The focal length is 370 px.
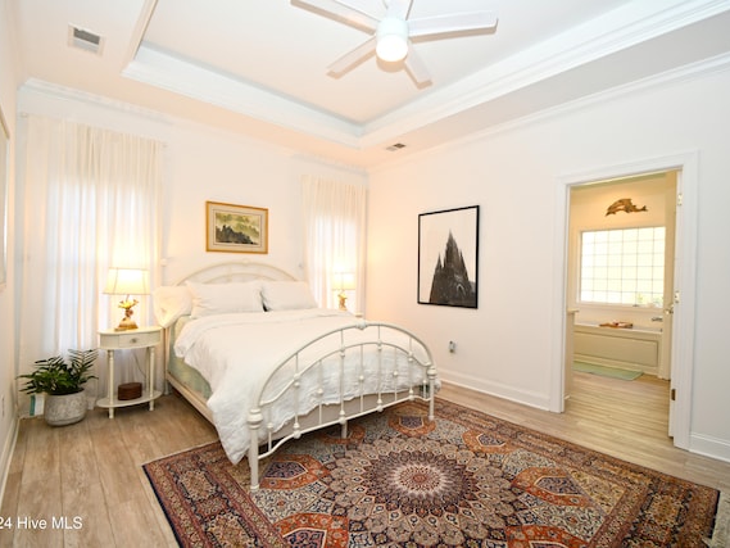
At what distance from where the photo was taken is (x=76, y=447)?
2652mm

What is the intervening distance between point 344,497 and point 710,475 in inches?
91.7

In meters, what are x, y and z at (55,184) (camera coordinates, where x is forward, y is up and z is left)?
(3.26, 0.77, 2.64)

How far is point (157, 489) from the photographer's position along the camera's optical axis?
214 cm

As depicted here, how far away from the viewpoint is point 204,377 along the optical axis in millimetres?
2716

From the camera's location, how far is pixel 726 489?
84.5 inches

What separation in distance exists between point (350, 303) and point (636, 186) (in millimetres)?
4589

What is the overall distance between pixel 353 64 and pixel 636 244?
5358mm

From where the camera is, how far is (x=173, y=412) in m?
3.32

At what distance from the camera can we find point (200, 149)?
4.07m

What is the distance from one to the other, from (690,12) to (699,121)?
0.81 m

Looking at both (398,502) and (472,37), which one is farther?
(472,37)

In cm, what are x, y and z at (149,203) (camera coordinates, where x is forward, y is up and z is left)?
(370, 69, 211)

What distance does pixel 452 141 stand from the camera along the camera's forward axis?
4260 millimetres

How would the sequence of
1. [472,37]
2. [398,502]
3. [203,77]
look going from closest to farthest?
[398,502]
[472,37]
[203,77]

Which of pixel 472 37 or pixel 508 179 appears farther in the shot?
pixel 508 179

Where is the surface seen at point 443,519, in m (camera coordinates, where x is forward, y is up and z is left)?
(1.91, -1.27, -0.41)

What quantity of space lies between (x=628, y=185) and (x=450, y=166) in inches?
124

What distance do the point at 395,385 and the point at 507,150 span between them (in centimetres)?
264

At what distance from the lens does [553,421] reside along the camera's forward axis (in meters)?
3.17

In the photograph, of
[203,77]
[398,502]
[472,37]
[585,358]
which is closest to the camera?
[398,502]

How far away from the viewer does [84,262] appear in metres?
3.38

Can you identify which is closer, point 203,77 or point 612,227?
point 203,77
